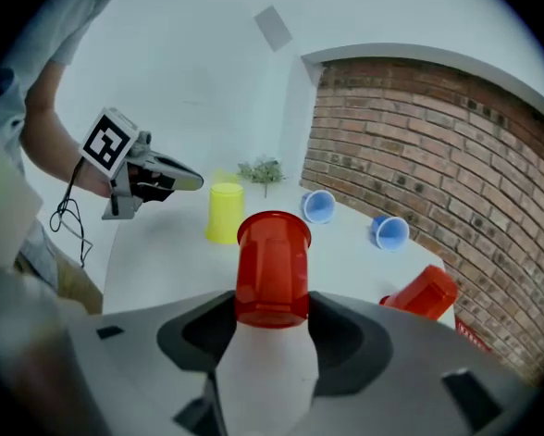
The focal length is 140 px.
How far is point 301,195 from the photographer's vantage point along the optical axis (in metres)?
0.46

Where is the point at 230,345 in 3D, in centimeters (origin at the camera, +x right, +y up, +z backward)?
(-3.5, -10.7, -8.9)

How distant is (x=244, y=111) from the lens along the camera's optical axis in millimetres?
592

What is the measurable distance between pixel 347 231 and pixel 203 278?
0.29m

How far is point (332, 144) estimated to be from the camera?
627 mm

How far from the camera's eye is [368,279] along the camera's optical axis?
0.17 metres

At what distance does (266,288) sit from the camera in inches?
3.35

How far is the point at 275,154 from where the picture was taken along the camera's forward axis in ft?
2.16

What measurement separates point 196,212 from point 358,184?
0.65 m

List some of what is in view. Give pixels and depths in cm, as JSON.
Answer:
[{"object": "red cup", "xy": [271, 260], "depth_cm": 9.5}]

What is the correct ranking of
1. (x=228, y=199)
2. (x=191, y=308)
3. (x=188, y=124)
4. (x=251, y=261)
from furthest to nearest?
1. (x=188, y=124)
2. (x=228, y=199)
3. (x=251, y=261)
4. (x=191, y=308)

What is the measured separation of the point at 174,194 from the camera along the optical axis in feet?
1.12

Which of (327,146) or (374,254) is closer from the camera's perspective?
(374,254)

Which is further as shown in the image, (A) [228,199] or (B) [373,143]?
(B) [373,143]

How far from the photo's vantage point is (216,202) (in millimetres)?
181

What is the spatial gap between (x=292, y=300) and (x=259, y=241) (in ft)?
0.16

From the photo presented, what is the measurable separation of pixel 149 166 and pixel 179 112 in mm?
489

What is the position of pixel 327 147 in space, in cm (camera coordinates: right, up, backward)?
(28.8, 36.4, -65.0)
